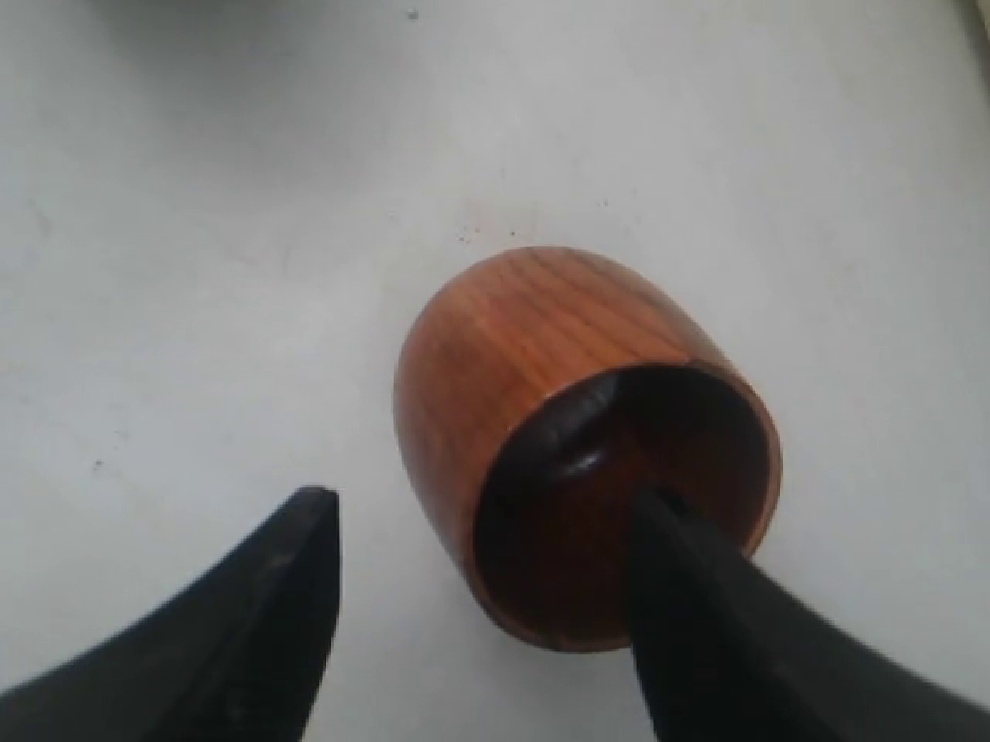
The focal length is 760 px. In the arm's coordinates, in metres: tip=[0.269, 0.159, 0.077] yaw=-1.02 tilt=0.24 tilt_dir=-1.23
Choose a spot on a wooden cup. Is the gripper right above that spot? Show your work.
Wooden cup: at (559, 387)
Where the gripper would land: (453, 448)
Offset right in the image ≈ 0.016 m
Offset up in the image ≈ 0.017 m
Image right, in the arm's axes = (cos(yaw), sin(yaw)) = (cos(-1.02), sin(-1.02)) = (0.523, -0.852)
Image up, in the arm's axes = (-sin(yaw), cos(yaw)) = (0.852, 0.523)
Move = offset right × image right + offset up × image up = 0.016 × (0.523, -0.852) + 0.017 × (0.852, 0.523) = (0.023, -0.005) m
New position = tip + move = (0.269, 0.159) + (0.023, -0.005) = (0.292, 0.154) m
Length of the move = √(0.023² + (-0.005)²) = 0.024 m
Lined up (within 0.02 m)? 0.024 ≥ 0.02, so no
